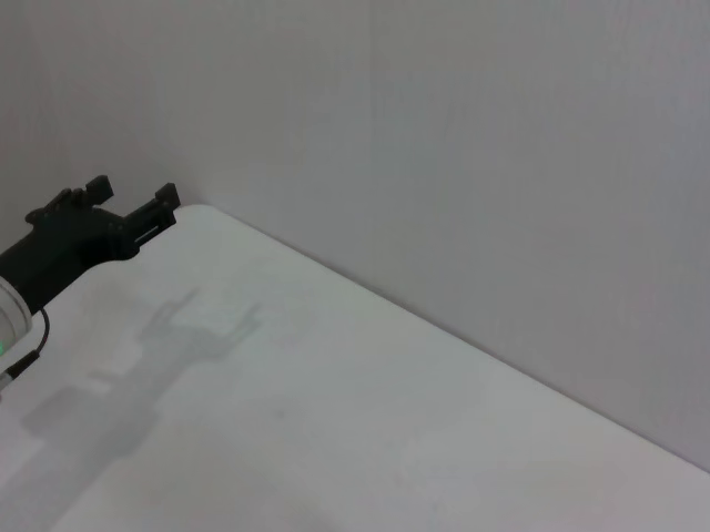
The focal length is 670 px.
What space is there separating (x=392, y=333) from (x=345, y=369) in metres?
0.063

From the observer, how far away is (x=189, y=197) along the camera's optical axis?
806 mm

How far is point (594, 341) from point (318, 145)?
0.915ft

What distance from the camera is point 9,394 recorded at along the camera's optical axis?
1.818ft

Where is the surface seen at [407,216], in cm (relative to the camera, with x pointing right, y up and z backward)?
(3.8, 4.2, -55.8)

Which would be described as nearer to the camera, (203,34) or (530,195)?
(530,195)

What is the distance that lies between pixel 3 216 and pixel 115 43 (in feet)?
1.293

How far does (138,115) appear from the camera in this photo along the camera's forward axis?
0.780 metres

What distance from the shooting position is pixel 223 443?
0.509 metres

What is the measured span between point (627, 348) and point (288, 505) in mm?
258

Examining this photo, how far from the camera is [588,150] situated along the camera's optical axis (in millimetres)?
408

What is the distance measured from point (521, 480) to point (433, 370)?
12.4 centimetres

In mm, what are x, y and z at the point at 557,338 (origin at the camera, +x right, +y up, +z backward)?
(148, -54, -512)

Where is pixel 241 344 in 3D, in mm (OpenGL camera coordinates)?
(-109, -69, -603)

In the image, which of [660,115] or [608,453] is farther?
[608,453]

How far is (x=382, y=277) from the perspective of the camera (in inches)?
24.93

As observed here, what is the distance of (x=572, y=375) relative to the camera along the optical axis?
52.3 cm

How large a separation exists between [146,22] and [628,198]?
0.493 metres

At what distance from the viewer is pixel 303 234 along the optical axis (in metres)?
0.682

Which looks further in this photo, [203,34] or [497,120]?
[203,34]

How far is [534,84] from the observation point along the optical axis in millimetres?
412
